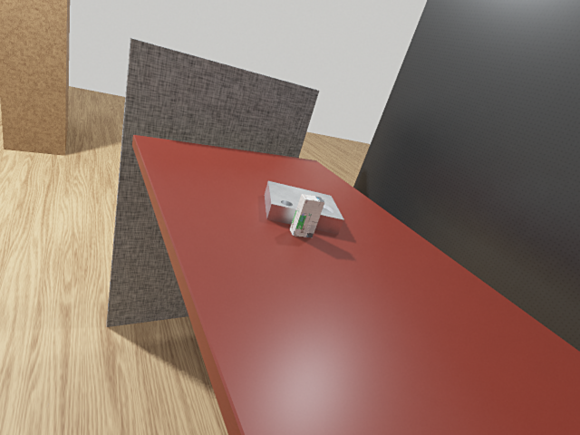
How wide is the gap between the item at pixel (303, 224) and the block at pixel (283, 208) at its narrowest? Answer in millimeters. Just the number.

17

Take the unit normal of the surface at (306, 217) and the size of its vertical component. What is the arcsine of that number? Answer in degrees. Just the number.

0

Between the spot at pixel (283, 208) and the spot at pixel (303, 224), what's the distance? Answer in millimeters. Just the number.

54

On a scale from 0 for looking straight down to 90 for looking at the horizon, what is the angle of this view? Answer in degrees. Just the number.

66

